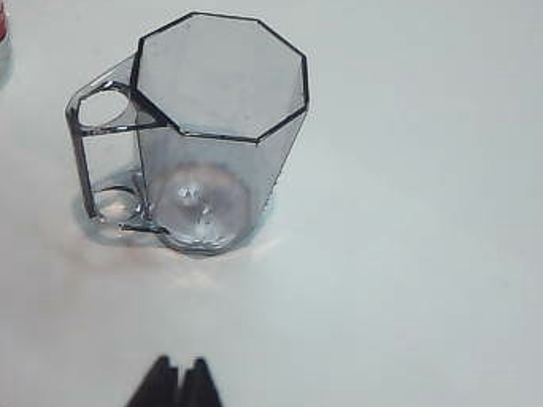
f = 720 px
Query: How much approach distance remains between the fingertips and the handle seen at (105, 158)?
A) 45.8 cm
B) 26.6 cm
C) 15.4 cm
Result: B
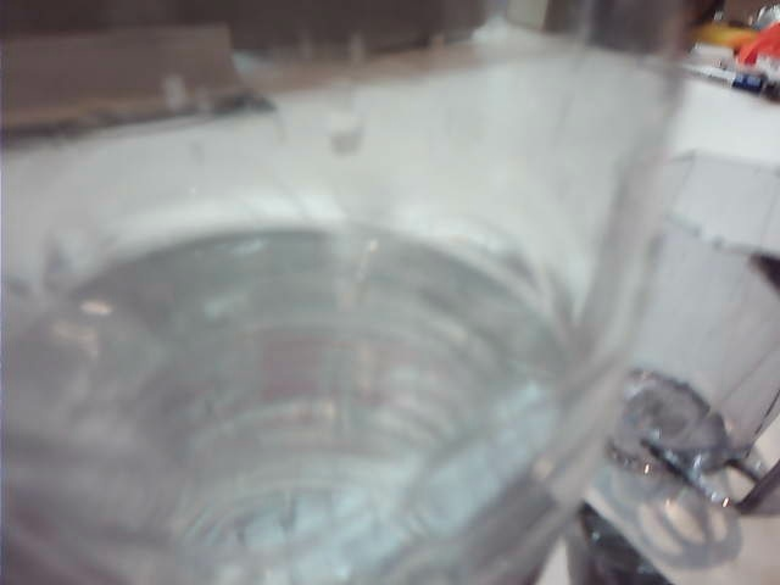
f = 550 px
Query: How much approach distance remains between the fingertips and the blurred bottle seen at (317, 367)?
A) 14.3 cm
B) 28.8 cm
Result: A
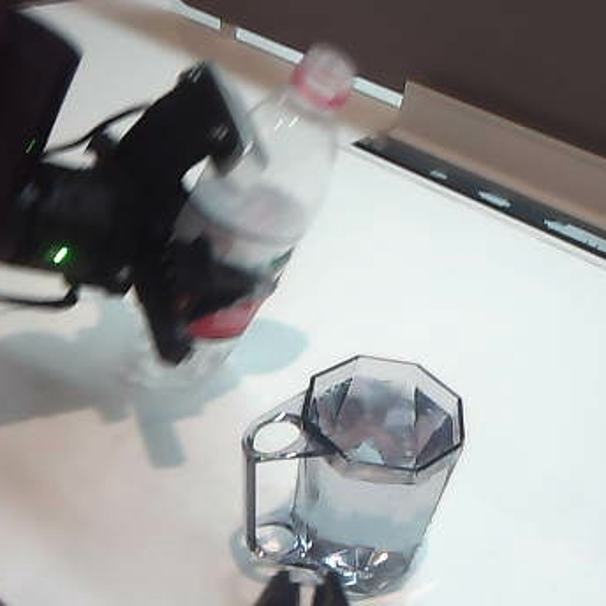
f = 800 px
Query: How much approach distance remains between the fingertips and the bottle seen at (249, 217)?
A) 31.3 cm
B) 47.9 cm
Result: A
